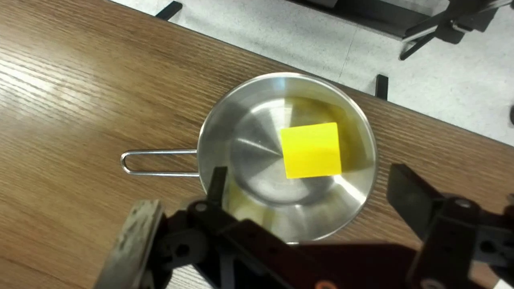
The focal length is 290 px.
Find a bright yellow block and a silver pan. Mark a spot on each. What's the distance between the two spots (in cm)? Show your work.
Bright yellow block: at (309, 141), depth ≈ 21.5 cm
Silver pan: at (302, 208), depth ≈ 25.2 cm
Gap in the image plane ≈ 5.7 cm
Depth gap = 25.2 − 21.5 = 3.7 cm
Distance = √(gap in the image plane² + depth gap²) = √(5.7² + 3.7²) = 6.8 cm
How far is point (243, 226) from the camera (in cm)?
9.5
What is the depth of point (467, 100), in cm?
87.2
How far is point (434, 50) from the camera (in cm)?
85.3
